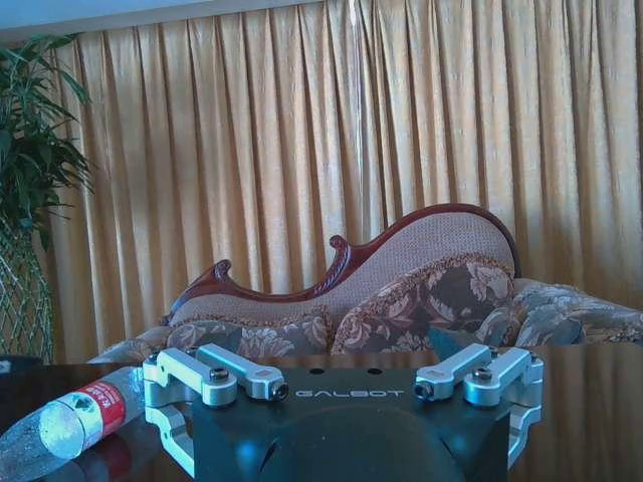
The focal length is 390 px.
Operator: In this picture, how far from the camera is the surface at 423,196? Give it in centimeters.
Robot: 237.5cm.
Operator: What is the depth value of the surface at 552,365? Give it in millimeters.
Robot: The surface at 552,365 sits about 567mm away.
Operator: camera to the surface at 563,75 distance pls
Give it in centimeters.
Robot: Approximately 224.4cm.
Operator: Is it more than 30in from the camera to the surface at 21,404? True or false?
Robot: false
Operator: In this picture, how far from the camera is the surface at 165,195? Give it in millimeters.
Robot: Roughly 2484mm.
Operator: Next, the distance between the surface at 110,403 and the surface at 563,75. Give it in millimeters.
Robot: approx 2698mm
